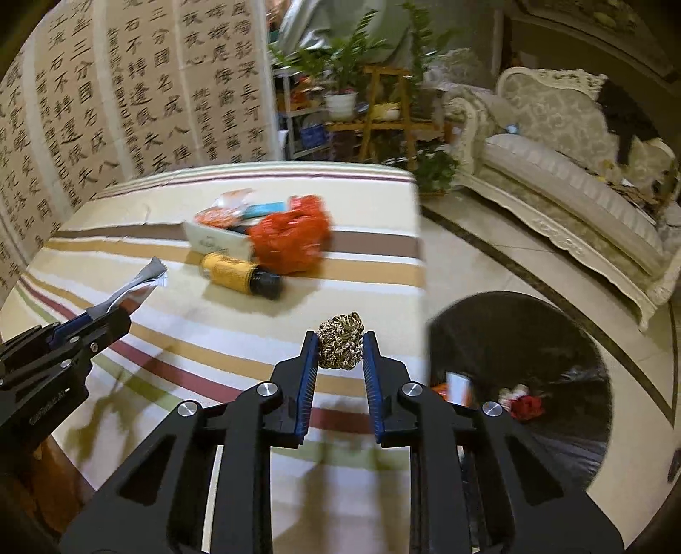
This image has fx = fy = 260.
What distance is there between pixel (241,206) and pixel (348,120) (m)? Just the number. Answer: 1.054
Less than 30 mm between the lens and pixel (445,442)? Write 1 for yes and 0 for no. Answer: 0
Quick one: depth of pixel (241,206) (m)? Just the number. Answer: 0.239
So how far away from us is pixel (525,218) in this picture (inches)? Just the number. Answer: 46.9
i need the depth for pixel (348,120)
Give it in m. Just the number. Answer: 1.062
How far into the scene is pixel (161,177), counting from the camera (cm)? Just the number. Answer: 40.9
